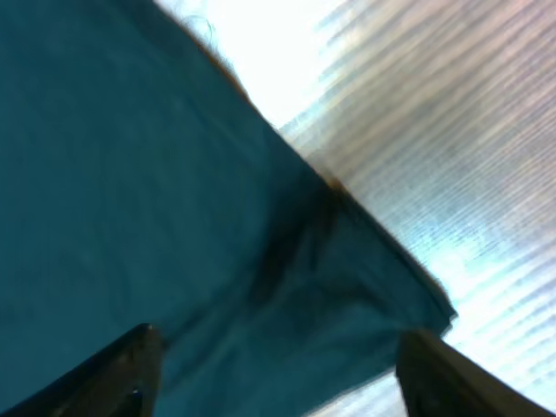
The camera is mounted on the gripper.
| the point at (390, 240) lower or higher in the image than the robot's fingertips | higher |
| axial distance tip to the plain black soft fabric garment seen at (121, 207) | 12.3 cm |
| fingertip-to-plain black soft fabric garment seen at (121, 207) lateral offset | 9.1 cm to the left |
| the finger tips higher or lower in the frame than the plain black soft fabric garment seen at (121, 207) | lower |
